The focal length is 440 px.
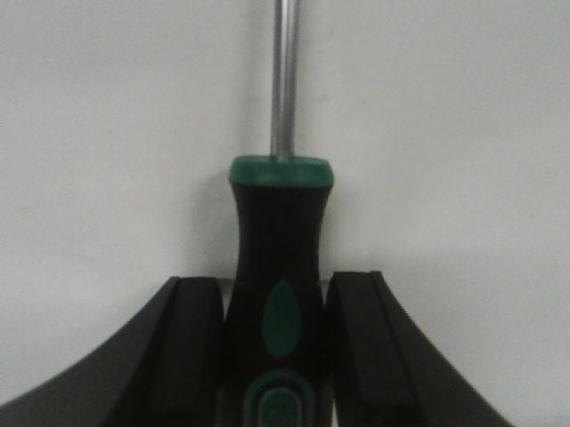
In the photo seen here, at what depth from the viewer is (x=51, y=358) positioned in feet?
0.45

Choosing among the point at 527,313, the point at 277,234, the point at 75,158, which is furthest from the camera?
the point at 527,313

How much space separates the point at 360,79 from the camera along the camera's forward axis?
0.418 feet

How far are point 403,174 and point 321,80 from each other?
37 mm

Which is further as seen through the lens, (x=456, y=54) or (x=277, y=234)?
(x=456, y=54)

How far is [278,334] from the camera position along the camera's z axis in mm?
96

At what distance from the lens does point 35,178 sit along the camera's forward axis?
12.8 cm

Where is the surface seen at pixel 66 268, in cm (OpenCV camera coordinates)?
(-6.2, 2.2, 13.2)

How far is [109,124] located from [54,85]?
18 mm

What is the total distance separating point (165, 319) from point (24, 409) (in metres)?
0.03

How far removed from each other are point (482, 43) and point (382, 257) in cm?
7.1

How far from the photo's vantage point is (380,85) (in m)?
0.13

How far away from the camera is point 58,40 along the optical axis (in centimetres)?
12.1

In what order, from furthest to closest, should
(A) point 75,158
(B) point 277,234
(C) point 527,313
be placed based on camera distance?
(C) point 527,313
(A) point 75,158
(B) point 277,234

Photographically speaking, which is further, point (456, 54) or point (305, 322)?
point (456, 54)

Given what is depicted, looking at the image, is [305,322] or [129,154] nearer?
[305,322]

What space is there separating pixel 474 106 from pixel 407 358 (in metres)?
0.09

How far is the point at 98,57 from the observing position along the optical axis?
0.404ft

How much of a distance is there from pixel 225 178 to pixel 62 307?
0.205 feet

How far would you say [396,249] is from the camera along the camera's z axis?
13.9 cm

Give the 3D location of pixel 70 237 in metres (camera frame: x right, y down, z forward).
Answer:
(-0.062, 0.013, 0.133)

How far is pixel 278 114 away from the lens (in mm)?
111

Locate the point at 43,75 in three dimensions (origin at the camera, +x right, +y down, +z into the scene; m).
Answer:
(-0.064, -0.033, 0.123)
